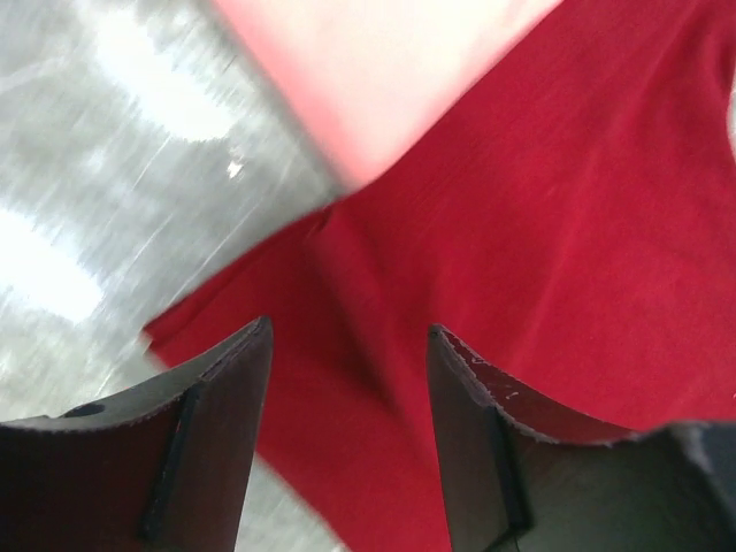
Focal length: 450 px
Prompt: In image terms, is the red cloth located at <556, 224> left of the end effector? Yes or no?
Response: No

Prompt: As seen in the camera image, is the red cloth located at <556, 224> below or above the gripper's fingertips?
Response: Above

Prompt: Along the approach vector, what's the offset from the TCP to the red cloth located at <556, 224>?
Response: 0.098 m

